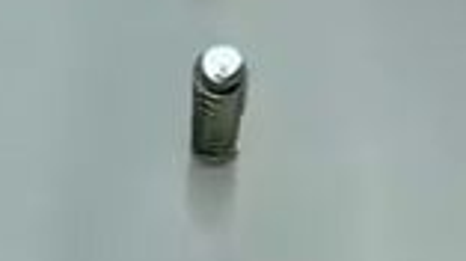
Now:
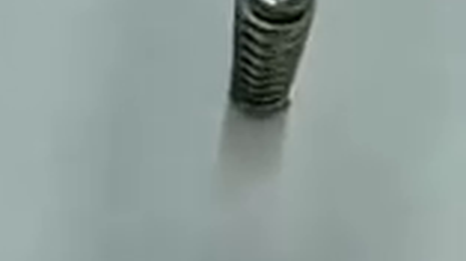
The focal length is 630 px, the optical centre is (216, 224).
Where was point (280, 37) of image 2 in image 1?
[226, 103]
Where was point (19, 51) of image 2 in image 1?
[9, 134]
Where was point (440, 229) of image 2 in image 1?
[372, 249]
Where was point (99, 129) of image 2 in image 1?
[82, 193]
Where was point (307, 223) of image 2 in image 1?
[260, 255]
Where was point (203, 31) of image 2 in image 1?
[160, 106]
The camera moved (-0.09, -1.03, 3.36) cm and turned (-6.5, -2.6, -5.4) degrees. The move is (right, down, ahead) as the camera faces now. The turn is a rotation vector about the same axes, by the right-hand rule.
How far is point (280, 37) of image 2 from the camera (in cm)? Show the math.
Match in image 1: (226, 103)
Lens distortion: too large to triangulate
Depth ≈ 11.8 cm
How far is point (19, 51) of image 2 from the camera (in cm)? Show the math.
Match in image 1: (9, 134)
Lens distortion: too large to triangulate
Depth ≈ 16.7 cm
